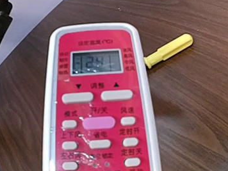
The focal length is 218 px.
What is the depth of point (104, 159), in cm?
9.1
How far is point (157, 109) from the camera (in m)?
0.277
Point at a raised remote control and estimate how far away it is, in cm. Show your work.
Location: (99, 123)
Opposite edges: (43, 144), (157, 139)
Apparent size = √((157 − 43)² + (144 − 139)²) = 114 px
Real size ≈ 5.2 cm
Distance from the camera = focal length × real size ÷ apparent size = 218 × 5.2 ÷ 114 = 9.9 cm
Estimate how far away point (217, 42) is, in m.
0.281
